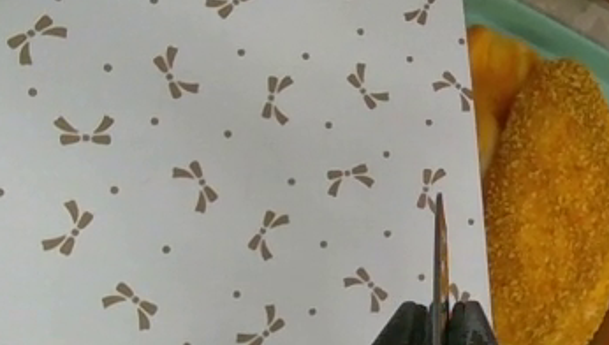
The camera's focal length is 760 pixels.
Q: Quick one: depth of the bag at (78, 111)? Measure in metres.
A: 0.272 m, roughly.
Q: Quick one: depth of point (124, 44)? Measure in metres.
A: 0.276 m, roughly.
Q: Quick one: depth of point (287, 220)? Measure in metres.
A: 0.284 m, roughly.
Q: Quick one: depth of point (449, 229)? Measure in metres.
A: 0.289 m, roughly.
Q: Quick one: depth of point (298, 159)? Measure in metres.
A: 0.286 m, roughly.
